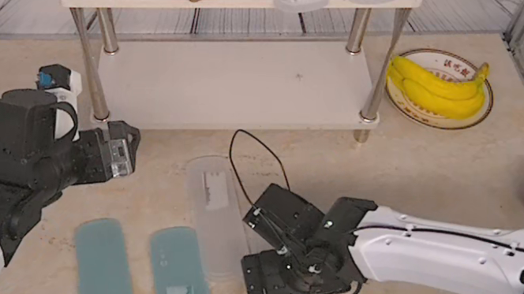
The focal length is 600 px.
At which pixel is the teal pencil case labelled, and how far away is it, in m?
(183, 292), 0.876 m
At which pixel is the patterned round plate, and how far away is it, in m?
(446, 65), 1.176 m
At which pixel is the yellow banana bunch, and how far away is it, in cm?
(439, 95), 106.2 cm
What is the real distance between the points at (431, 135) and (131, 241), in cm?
56.3
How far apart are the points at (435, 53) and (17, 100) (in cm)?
87.2
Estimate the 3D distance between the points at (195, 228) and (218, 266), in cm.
7.9
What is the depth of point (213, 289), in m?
0.896
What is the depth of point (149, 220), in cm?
97.7
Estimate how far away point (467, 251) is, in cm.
52.9
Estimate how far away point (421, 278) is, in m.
0.564
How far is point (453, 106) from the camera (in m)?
1.064
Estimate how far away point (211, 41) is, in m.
1.260
